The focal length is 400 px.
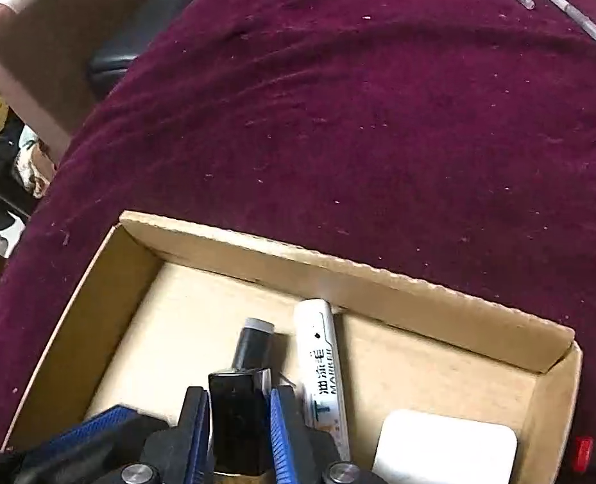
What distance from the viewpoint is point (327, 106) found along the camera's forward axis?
0.215 metres

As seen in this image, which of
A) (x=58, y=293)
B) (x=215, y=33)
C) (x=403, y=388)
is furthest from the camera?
(x=215, y=33)

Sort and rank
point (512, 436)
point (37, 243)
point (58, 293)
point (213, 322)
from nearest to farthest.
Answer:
point (512, 436) < point (213, 322) < point (58, 293) < point (37, 243)

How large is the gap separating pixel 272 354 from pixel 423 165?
0.108m

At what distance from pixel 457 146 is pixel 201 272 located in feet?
0.443

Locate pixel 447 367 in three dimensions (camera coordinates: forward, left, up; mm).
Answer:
(125, -53, -41)

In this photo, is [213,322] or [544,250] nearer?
[544,250]

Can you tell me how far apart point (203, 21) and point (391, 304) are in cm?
34.0

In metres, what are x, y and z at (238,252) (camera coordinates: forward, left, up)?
(0.141, 0.021, -0.004)

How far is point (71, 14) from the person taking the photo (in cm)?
96.3

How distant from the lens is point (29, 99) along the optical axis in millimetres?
935

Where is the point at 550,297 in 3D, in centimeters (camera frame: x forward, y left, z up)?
(12.7, -9.7, -1.7)

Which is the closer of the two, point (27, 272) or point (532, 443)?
point (532, 443)

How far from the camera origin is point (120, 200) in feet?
0.756

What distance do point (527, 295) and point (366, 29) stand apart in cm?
20.5

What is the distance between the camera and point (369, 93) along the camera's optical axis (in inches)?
8.31

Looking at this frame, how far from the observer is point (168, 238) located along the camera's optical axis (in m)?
0.160

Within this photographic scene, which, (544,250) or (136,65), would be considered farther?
(136,65)

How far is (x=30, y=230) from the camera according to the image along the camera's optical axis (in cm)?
25.5

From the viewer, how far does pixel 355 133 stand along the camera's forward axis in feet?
0.649

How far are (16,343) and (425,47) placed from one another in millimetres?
320

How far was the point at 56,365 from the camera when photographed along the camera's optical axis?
0.149 m

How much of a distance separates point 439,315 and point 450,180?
3.00 inches
